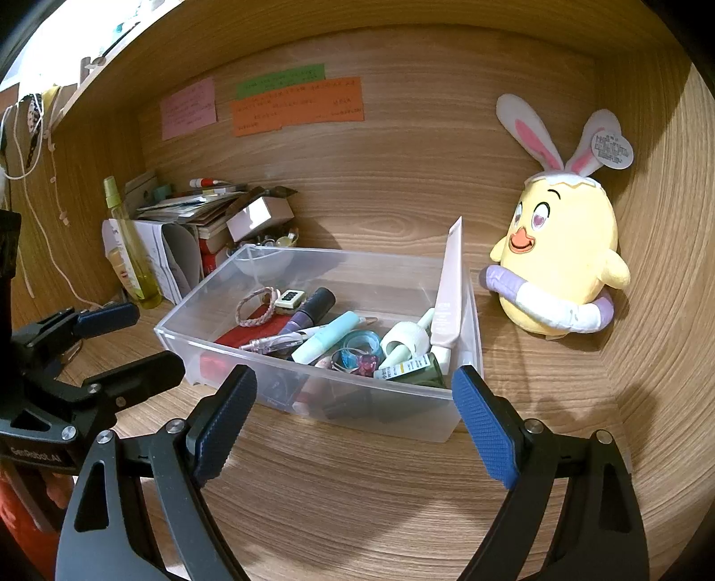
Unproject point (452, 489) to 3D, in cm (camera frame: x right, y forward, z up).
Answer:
(7.1, 15.4, -13.7)

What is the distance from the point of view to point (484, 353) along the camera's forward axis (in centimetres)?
25.8

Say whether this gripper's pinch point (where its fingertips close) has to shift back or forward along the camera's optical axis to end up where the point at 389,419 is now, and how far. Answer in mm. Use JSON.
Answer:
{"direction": "forward", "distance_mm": 49}

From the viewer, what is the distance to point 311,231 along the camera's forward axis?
420 mm

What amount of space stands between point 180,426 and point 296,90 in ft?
1.304

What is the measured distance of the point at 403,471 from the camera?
171 millimetres

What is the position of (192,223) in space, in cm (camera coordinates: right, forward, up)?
(-21.9, 32.5, 10.2)

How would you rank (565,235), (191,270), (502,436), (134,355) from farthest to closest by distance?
(191,270), (134,355), (565,235), (502,436)

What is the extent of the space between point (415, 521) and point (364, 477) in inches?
1.99

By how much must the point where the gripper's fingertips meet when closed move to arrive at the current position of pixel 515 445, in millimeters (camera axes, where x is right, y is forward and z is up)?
(44, -70, -5)

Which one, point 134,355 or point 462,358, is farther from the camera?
point 134,355

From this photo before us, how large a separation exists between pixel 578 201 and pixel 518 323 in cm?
14.1

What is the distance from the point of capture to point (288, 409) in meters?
0.214

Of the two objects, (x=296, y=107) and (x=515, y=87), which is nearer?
(x=515, y=87)

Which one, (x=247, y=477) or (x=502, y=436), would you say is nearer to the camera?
(x=502, y=436)

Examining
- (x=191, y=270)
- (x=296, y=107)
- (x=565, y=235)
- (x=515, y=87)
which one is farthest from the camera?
(x=191, y=270)

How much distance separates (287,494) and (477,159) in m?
0.403

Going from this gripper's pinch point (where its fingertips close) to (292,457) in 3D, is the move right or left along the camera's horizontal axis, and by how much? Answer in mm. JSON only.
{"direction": "left", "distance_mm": 48}

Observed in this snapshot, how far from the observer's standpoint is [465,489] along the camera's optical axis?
151 mm

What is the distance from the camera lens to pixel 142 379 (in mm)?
92

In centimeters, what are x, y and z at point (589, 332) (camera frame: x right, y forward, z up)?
(21.1, 17.7, -3.1)

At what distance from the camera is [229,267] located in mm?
290

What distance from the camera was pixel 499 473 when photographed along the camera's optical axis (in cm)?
6.0

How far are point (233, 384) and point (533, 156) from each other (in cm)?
37.0

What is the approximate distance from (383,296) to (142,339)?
33.5 cm

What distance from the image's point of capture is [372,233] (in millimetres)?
397

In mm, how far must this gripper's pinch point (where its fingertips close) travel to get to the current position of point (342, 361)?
122
